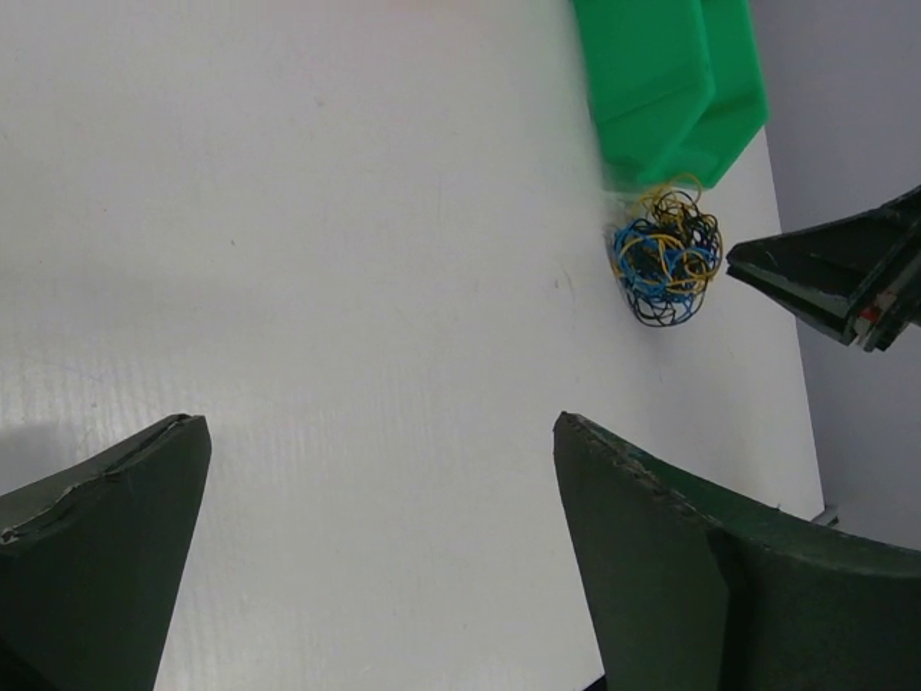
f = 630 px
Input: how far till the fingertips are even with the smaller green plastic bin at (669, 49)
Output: Approx. 32 centimetres
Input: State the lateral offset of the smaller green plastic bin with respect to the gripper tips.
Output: Right 18 centimetres
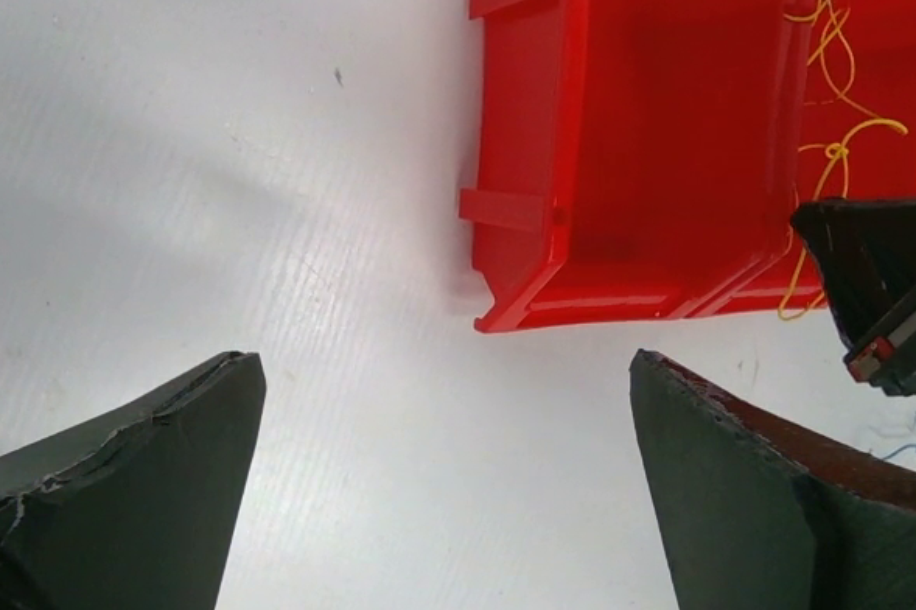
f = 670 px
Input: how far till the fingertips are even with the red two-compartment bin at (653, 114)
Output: Approx. 22 centimetres
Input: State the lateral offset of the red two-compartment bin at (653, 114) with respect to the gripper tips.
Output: Right 11 centimetres
